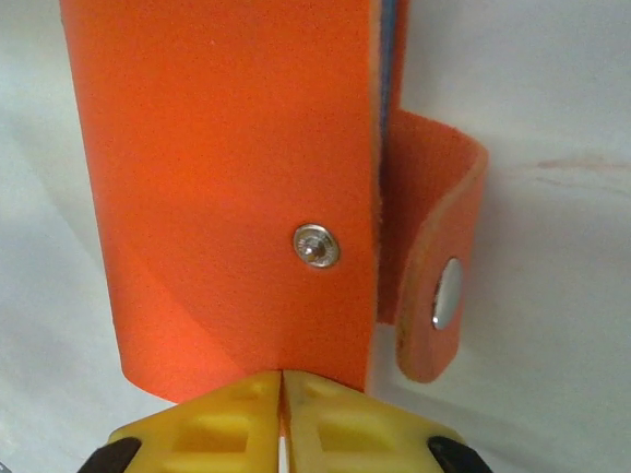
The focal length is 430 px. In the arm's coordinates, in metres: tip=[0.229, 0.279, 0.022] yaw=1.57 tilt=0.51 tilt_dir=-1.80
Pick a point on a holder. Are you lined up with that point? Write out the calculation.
Holder: pixel (227, 173)
Spot straight below the gripper: (308, 363)
Gap right in the image ≈ -0.008 m
Gap up in the image ≈ 0.048 m
Image right, in the arm's axes = (cos(yaw), sin(yaw)) = (cos(1.57), sin(1.57)) = (0.001, 1.000)
Image up, in the arm's axes = (-sin(yaw), cos(yaw)) = (-1.000, 0.001)
Move = gap right · image right + gap up · image up = -0.008 · (0.001, 1.000) + 0.048 · (-1.000, 0.001) = (-0.048, -0.008) m
Target = tip + move = (0.229, 0.279) + (-0.048, -0.008) = (0.181, 0.271) m
Distance to move = √((-0.048)² + (-0.008)²) = 0.049 m
Lined up (within 0.02 m)? 0.049 ≥ 0.02, so no
